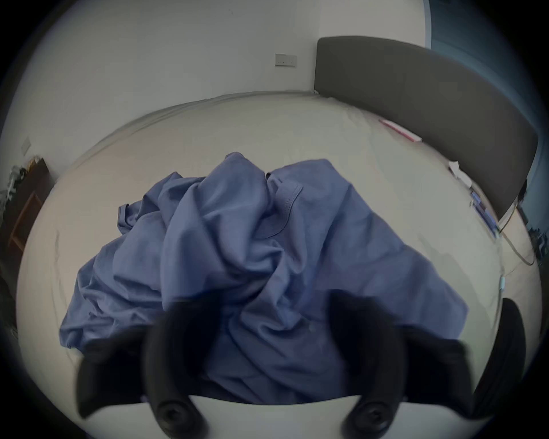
Operator: farther from camera: the point at [330, 132] or the point at [214, 155]?
Robot: point at [330, 132]
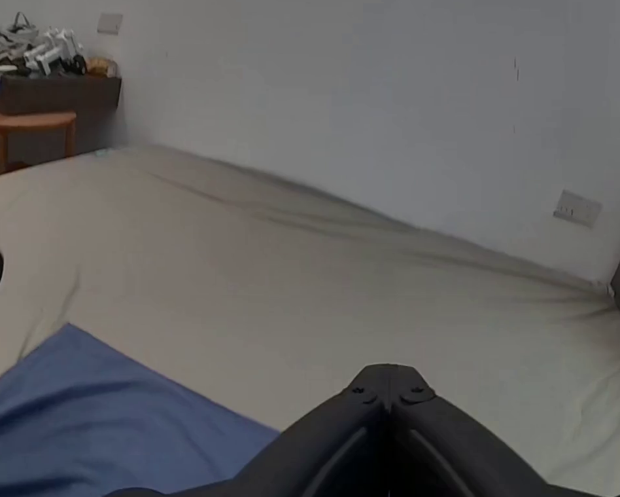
Operator: farther from camera: the point at [118, 365] or the point at [609, 106]?
Robot: point at [609, 106]
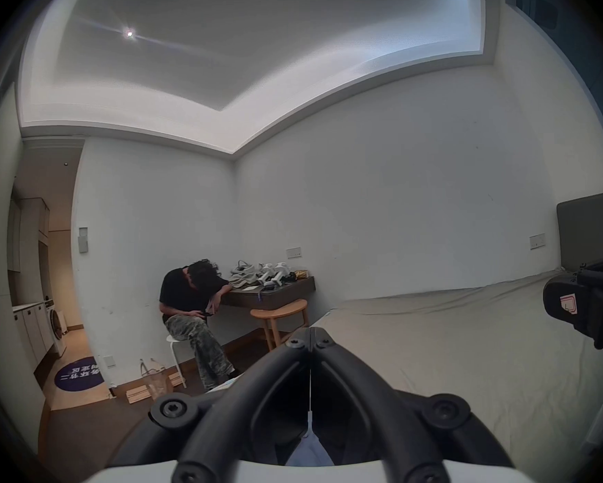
Operator: farther from camera: the point at [167, 138] or the point at [186, 338]?
Robot: point at [167, 138]
